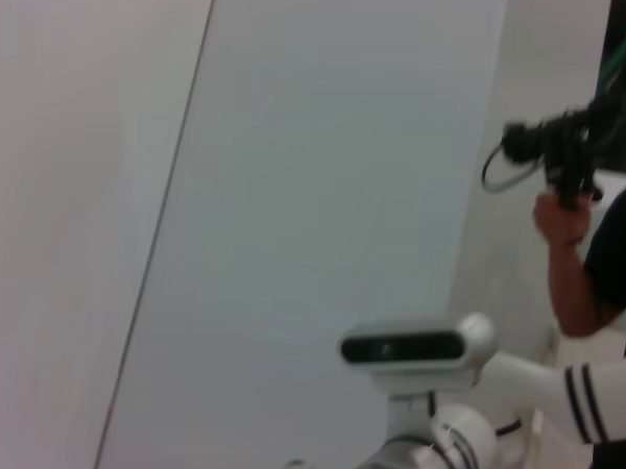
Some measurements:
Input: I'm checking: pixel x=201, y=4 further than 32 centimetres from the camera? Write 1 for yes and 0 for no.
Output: 1
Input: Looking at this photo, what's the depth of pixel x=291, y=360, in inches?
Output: roughly 30.1 inches
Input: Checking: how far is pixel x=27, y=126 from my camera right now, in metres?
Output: roughly 0.499 metres
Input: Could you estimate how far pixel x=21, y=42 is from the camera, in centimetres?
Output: roughly 47.5 centimetres
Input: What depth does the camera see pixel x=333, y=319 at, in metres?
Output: roughly 0.767 metres
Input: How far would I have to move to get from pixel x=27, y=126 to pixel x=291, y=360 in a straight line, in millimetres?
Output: roughly 407 millimetres
